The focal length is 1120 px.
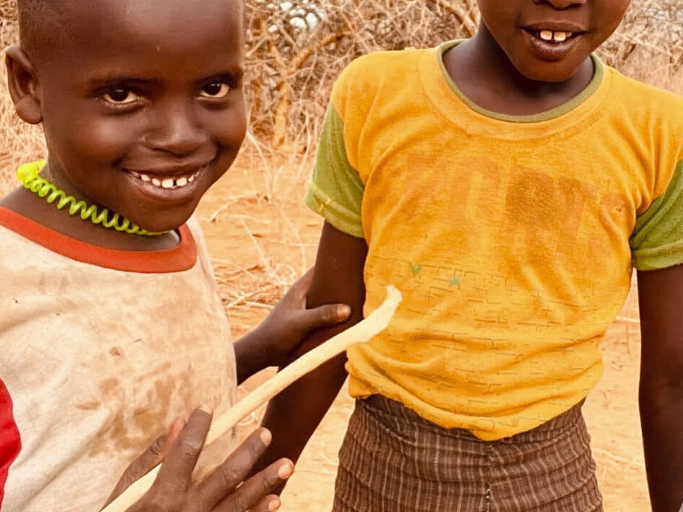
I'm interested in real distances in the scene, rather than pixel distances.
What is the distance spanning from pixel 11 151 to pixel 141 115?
21.5 ft

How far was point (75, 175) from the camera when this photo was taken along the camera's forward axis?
1607mm

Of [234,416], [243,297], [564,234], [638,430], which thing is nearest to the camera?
[234,416]

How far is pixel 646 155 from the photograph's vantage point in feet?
6.27

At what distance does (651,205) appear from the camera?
1.94 m

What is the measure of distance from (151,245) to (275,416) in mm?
604

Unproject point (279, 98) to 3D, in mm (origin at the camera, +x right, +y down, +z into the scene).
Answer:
(-611, -1595, 11473)

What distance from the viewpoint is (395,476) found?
2.01 metres

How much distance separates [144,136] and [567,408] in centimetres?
88

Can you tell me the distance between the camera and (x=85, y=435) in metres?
1.54

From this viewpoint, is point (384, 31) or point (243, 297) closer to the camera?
point (243, 297)

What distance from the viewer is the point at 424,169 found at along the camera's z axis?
193cm

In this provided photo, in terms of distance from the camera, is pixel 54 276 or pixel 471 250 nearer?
pixel 54 276

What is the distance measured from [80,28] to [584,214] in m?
0.86

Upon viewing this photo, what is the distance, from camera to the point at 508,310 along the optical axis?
1.92 metres

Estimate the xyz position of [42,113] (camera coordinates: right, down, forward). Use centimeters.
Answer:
(-42, -21, 166)

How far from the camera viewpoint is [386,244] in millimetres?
1989

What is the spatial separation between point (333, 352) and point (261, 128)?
1087cm

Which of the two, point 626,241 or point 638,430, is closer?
point 626,241

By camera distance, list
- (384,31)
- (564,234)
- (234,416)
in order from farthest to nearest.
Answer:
(384,31) → (564,234) → (234,416)

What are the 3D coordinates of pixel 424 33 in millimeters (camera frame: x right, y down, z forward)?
(879, -2358, 11740)

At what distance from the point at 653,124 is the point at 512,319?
0.43 metres

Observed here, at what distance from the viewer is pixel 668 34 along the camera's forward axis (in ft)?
40.6
